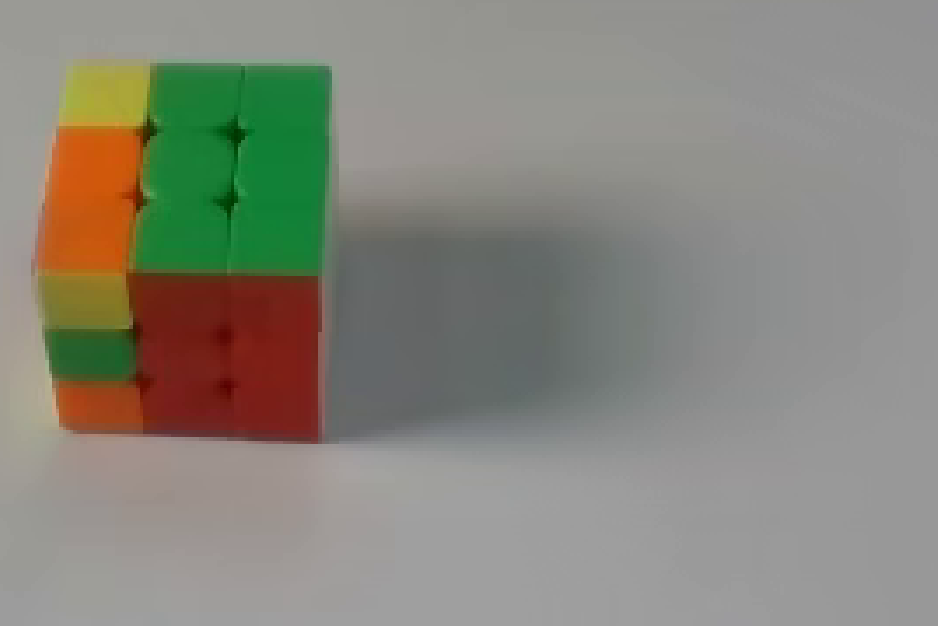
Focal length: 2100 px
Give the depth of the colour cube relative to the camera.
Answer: Estimated at 392 mm.
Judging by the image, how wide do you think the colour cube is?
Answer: 55 mm or so.
